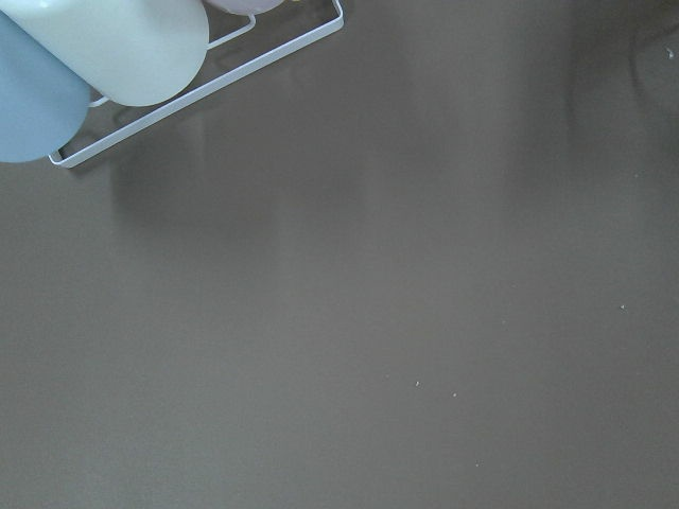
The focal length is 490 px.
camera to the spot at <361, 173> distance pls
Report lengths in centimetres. 34.8 cm
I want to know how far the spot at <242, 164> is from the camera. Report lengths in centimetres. 35.2 cm
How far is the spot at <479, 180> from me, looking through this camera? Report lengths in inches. 13.5 in
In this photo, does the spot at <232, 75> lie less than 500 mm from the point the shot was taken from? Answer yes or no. Yes
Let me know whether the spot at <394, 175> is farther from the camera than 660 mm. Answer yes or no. No
